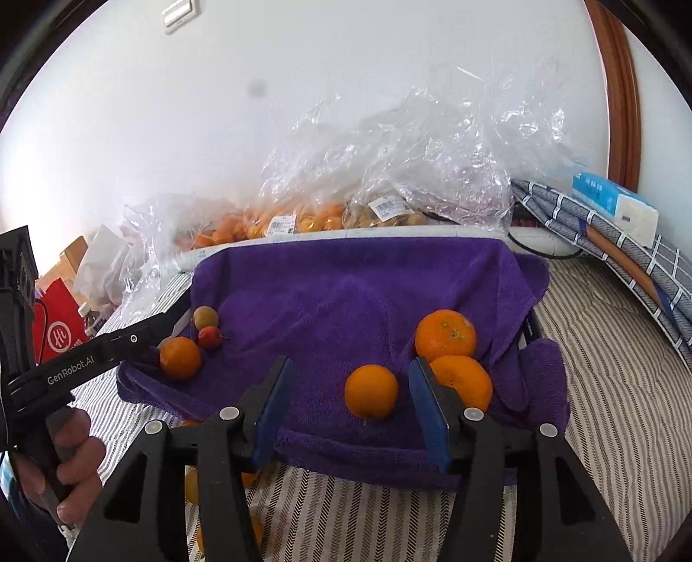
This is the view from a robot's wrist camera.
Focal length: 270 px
Who is nearer to the camera, the purple towel at column 346, row 294 or the small orange at column 371, row 391?
=> small orange
Tell me the distance from the viewpoint to the surface at column 418, row 284. Use meters. Leave out the unit.
=> 0.237
Quick one: the surface at column 509, row 355 nearer the lens than the surface at column 394, row 154?
=> Yes.
Kindly provide the distance between the small orange at column 371, row 391 and the purple towel at column 346, row 294. Use meters. Leave out the unit.
=> 0.124
Could you estimate how far the surface at column 273, row 324 is from the camera, in meters? Leave out the unit.
=> 0.236
Compute the depth of the surface at column 517, row 188 in camera coordinates. Use meters. Leave out the unit.
=> 0.267
Measure how much further back the surface at column 289, row 194 is relative to the surface at column 489, row 195. Use meters. Leave out the unit.
=> 0.138
